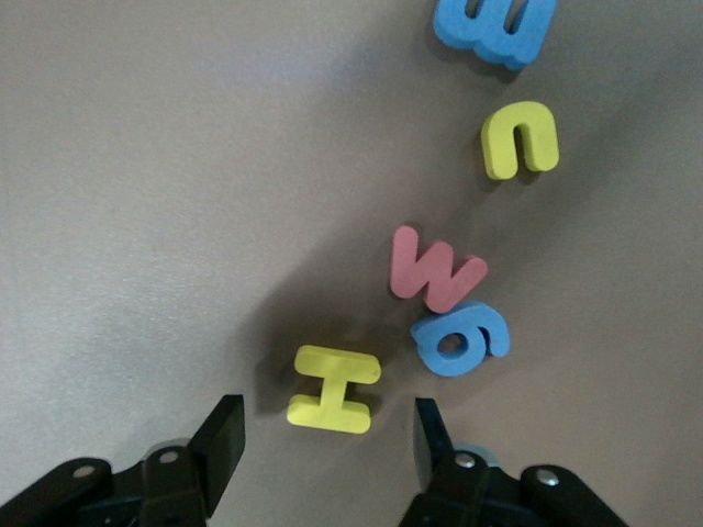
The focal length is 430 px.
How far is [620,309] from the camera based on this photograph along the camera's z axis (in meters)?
0.161

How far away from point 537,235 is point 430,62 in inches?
2.84

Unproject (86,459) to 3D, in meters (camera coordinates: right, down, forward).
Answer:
(-0.068, 0.048, 0.107)

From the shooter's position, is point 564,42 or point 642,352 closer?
point 564,42

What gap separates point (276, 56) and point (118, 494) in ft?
0.445

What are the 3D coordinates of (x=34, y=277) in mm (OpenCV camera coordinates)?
(-114, 3, 150)

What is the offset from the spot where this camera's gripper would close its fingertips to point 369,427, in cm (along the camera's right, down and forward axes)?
(1.6, 0.0, 0.2)

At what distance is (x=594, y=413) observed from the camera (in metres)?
0.169

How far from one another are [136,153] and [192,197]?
0.077ft

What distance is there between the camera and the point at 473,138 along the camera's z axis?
0.148 m

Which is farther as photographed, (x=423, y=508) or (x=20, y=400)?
(x=20, y=400)

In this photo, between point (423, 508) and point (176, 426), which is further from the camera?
point (176, 426)

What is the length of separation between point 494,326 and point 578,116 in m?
0.080

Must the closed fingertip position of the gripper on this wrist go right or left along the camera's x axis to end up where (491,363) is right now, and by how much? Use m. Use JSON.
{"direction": "right", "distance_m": 0.063}

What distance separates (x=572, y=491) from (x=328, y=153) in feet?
0.394

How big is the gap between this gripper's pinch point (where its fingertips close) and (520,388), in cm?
7.6

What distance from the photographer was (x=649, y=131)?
0.150 metres

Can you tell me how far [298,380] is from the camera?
0.530 feet

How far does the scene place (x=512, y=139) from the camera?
142 millimetres

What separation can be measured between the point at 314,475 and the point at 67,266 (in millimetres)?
122

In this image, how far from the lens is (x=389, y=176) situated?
5.89 inches

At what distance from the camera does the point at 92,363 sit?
15.7cm

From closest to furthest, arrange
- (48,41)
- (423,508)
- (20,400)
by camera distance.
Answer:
(423,508), (48,41), (20,400)

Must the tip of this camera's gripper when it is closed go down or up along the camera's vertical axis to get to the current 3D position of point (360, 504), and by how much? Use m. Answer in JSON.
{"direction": "down", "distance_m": 0.034}

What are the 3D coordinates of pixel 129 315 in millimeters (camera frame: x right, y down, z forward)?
(-82, 17, 154)

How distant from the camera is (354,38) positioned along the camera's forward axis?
0.141 m

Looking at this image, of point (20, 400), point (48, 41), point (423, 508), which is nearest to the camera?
point (423, 508)
